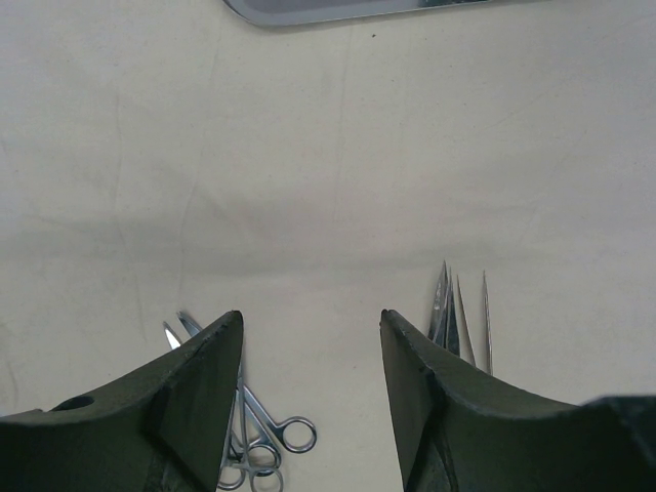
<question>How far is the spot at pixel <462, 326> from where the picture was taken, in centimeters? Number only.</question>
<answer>27.4</answer>
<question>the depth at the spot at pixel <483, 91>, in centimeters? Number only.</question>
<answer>24.4</answer>
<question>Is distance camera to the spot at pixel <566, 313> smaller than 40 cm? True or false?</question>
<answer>True</answer>
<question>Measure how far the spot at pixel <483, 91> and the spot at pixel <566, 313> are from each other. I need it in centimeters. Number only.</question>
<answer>16.0</answer>
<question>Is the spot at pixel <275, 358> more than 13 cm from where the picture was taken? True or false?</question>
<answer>True</answer>
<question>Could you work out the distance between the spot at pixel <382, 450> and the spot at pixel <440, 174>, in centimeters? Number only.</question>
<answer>20.2</answer>
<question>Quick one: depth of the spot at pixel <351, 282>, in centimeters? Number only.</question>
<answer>26.6</answer>
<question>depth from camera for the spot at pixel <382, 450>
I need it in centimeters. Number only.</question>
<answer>29.3</answer>
